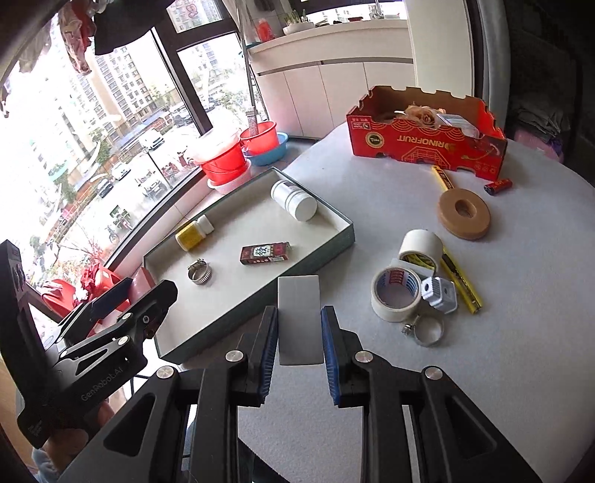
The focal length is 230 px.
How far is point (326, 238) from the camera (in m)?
0.301
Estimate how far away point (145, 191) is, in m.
1.299
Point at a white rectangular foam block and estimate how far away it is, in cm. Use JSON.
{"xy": [300, 329], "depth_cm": 11.7}
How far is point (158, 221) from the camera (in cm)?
133.8
